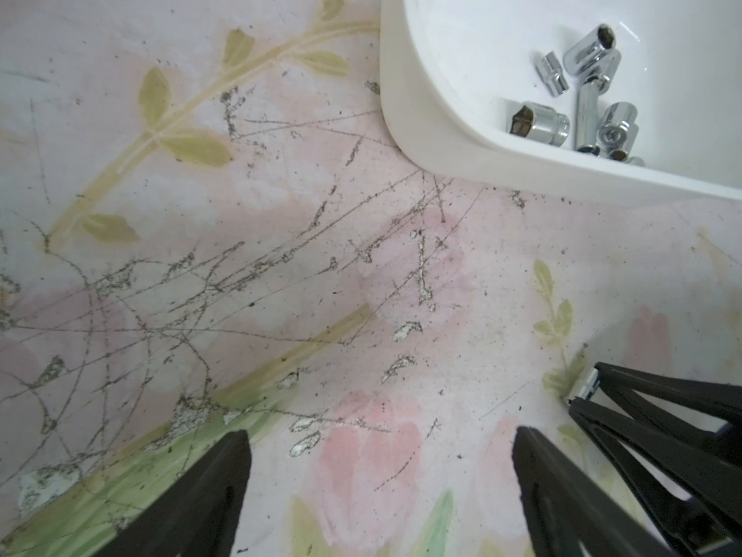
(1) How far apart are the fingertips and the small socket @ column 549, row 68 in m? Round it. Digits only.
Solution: 0.25
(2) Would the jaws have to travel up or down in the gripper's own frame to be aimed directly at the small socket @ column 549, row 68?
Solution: up
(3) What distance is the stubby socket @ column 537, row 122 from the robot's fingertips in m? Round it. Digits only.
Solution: 0.18
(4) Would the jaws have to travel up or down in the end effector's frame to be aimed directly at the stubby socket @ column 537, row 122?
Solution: up
